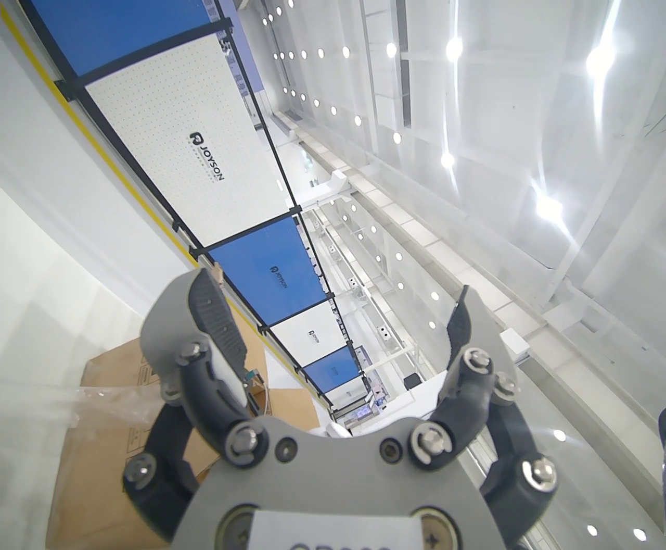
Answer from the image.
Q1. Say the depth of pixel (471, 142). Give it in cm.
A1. The depth is 457.2 cm.

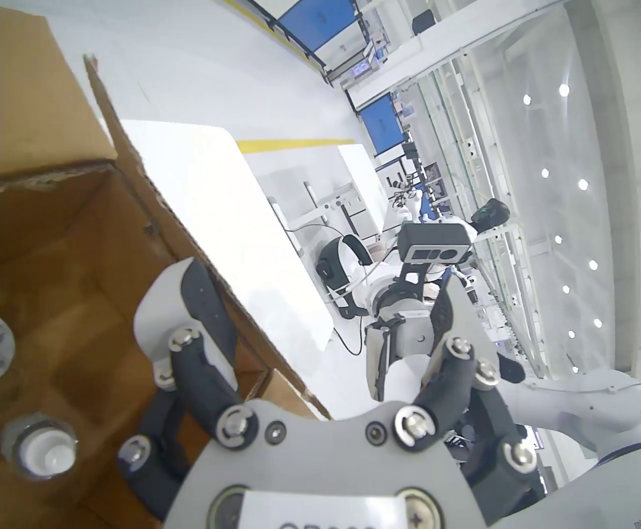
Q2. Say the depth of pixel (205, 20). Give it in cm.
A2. The depth is 176.3 cm.

